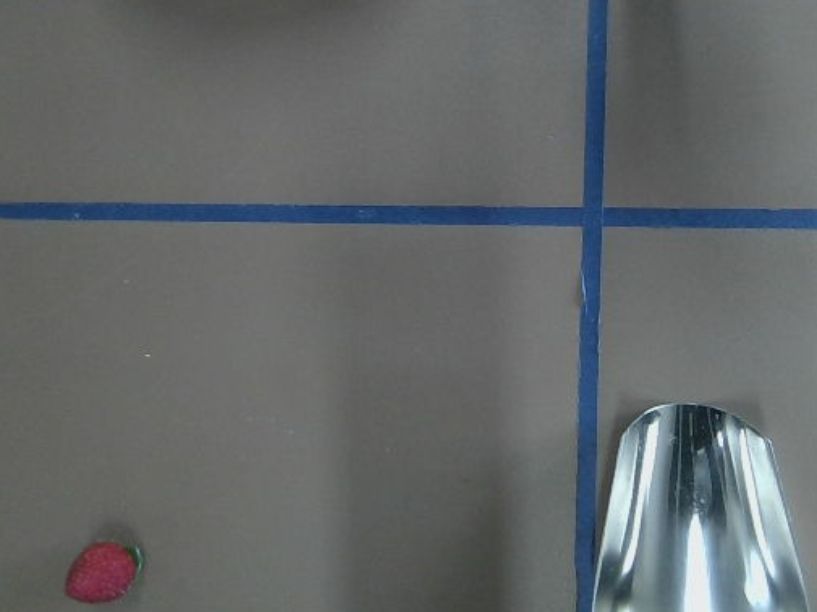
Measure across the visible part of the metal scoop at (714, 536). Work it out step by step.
True size ≈ 8.8 cm
Endpoints: (604, 536), (791, 536)
Apparent size = 791 - 604 = 187 px
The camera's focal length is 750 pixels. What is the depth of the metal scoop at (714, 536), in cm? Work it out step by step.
Distance = focal length * true size / apparent size = 750 * 8.8 / 187 = 35.3 cm
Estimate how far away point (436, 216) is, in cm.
39.6
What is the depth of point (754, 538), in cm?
35.2
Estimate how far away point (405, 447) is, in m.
0.393
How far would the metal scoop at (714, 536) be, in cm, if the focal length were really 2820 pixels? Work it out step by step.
Distance = focal length * true size / apparent size = 2820 * 8.8 / 187 = 132.7 cm
